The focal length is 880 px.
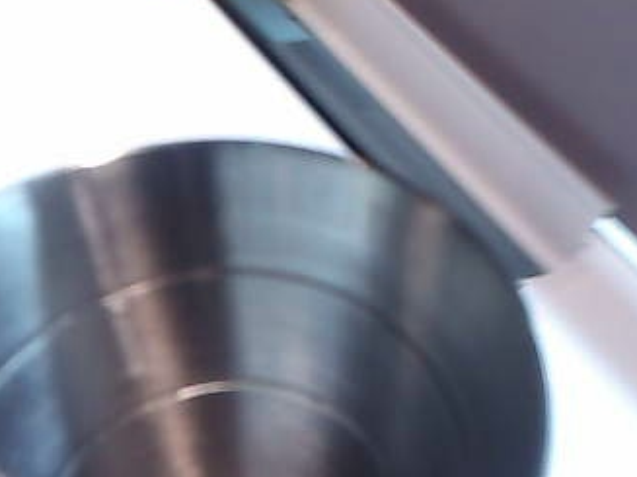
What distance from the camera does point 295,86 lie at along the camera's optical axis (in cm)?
67.0

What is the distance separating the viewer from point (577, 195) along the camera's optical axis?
1.959 feet

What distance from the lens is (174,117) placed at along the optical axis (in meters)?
0.604

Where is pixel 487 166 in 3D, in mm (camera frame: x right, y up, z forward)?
(125, 53, 647)

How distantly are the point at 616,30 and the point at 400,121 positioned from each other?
0.179m

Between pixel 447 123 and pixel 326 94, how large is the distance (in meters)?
0.095

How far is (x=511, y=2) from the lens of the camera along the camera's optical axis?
2.040 ft

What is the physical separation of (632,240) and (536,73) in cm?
13.6

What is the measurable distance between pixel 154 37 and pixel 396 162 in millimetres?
202

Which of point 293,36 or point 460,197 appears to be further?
point 293,36

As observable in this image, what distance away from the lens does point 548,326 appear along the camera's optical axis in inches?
22.61

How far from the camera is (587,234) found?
0.604 meters

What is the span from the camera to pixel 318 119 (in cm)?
64.6

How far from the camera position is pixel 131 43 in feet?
2.110

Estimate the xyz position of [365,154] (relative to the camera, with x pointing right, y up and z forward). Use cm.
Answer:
(3.4, 6.1, 63.6)

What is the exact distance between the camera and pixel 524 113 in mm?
644

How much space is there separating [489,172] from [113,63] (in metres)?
0.281

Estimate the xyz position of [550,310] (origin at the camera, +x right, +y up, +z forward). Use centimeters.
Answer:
(15.3, -4.8, 58.4)

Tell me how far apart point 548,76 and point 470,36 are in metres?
0.075
